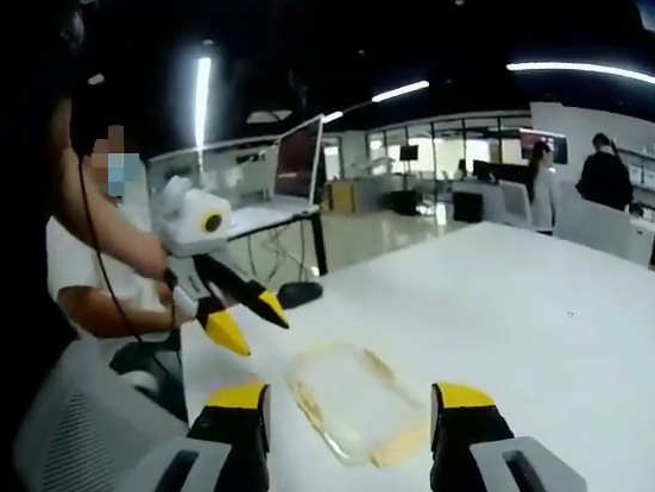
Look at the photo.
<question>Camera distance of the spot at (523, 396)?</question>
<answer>roughly 18.9 cm</answer>
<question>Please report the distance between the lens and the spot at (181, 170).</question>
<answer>roughly 451.4 cm</answer>
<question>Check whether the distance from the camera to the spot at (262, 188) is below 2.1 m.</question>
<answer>no</answer>
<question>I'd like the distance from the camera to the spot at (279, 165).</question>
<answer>roughly 85.0 cm</answer>
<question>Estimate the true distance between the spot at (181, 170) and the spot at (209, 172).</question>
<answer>roughly 68.0 cm</answer>
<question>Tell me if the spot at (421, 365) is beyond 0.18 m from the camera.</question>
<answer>yes</answer>
